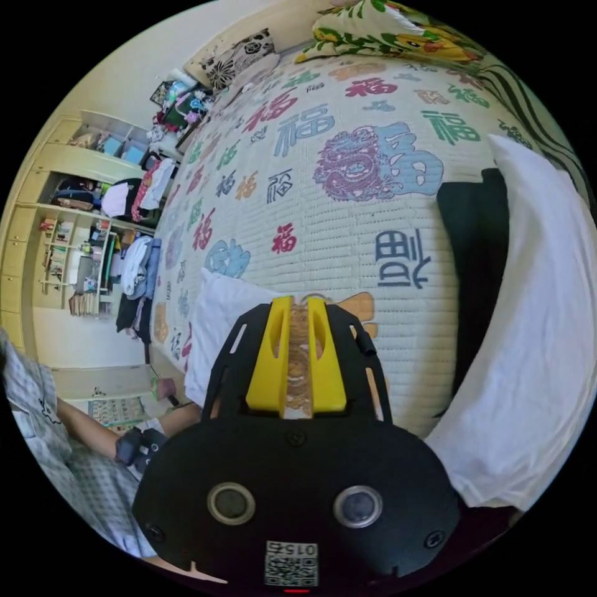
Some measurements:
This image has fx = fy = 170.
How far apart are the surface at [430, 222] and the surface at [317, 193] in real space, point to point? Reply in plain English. Approximately 5.1 inches.
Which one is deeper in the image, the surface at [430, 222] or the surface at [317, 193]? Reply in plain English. the surface at [317, 193]
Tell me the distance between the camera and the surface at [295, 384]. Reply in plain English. Estimated at 7.4 inches.
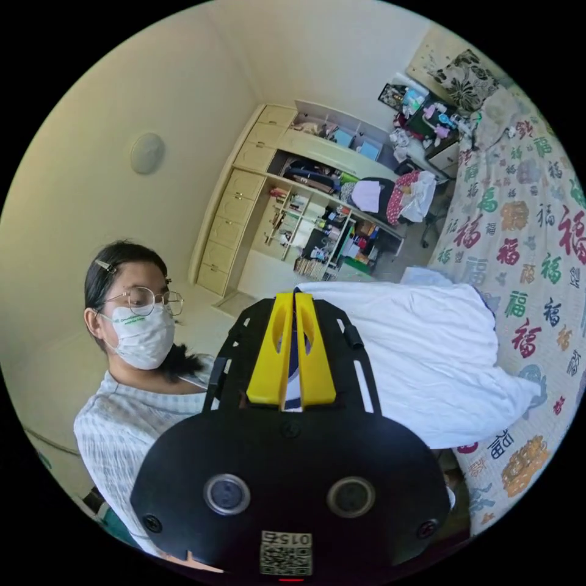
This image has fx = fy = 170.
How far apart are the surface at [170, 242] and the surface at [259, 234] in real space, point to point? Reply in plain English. Approximately 50.4 inches.
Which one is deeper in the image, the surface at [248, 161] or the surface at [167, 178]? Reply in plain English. the surface at [248, 161]
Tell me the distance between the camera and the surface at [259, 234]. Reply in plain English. Estimated at 96.1 inches.
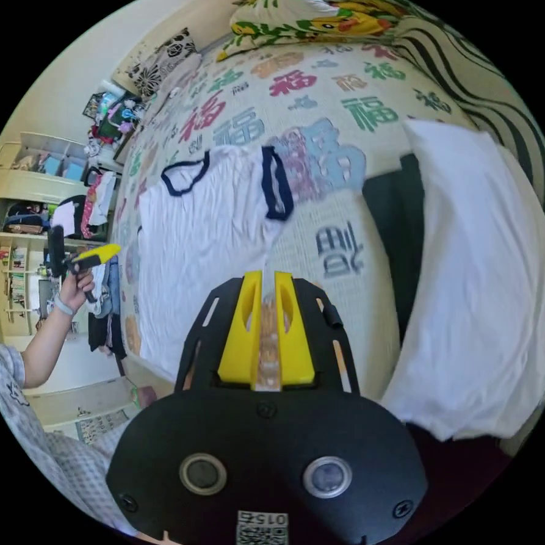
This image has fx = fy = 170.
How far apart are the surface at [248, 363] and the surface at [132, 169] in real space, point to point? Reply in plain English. Approximately 38.5 inches.
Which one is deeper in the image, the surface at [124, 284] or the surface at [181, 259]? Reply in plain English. the surface at [124, 284]
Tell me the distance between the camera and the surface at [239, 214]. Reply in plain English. Estimated at 9.6 inches.
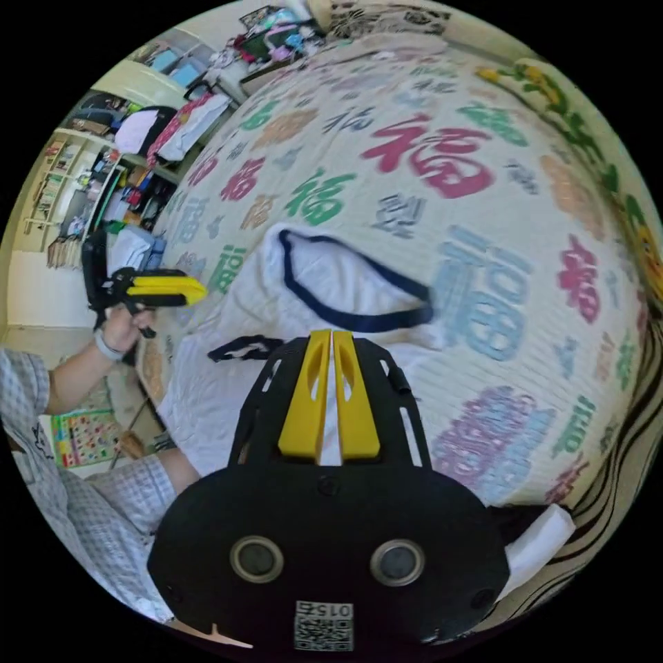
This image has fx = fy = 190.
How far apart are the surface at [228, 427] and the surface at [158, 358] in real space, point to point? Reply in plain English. Approximately 11.3 inches.
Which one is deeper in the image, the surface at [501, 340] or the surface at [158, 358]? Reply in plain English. the surface at [158, 358]
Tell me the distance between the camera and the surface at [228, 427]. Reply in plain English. Estimated at 10.2 inches.
